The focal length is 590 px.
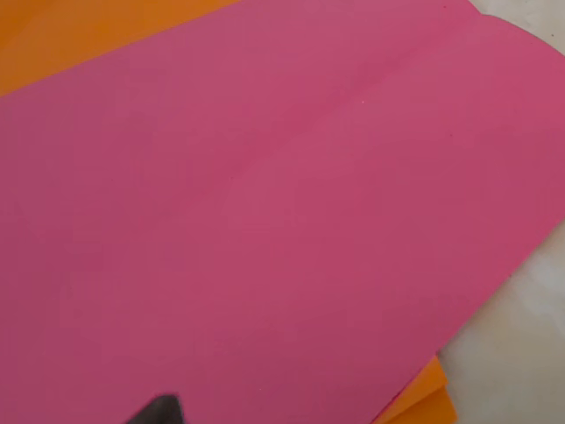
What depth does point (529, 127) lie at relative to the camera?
9.77 inches

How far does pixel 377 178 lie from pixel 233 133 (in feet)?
0.238

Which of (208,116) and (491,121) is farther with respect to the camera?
(208,116)

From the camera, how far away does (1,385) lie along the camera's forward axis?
0.232 meters

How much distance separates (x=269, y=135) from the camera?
0.916 ft

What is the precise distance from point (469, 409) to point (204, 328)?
0.094 m

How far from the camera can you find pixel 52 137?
29.8cm

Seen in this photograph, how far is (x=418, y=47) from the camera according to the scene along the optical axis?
0.294 meters

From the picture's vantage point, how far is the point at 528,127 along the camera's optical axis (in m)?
0.248

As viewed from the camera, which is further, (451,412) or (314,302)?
(314,302)

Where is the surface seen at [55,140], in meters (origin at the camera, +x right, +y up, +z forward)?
(-0.092, 0.032, 0.297)

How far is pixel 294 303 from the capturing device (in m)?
0.225

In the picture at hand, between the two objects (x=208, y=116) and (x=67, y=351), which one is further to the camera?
(x=208, y=116)

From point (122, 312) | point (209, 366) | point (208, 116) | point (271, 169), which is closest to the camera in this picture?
point (209, 366)

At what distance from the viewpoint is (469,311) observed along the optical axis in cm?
20.6

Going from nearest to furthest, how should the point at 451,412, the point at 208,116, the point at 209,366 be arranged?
the point at 451,412 → the point at 209,366 → the point at 208,116

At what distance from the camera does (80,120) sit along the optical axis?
11.92 inches

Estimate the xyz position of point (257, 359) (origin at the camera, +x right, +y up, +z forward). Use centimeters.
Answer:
(-0.5, -4.4, 21.6)

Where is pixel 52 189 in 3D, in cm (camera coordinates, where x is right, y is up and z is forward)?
(-8.7, 1.2, 28.1)

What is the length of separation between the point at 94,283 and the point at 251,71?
0.115m

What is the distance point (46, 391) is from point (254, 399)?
0.065 m

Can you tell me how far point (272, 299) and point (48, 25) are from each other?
0.214 meters

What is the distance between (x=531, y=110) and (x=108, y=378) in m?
0.188
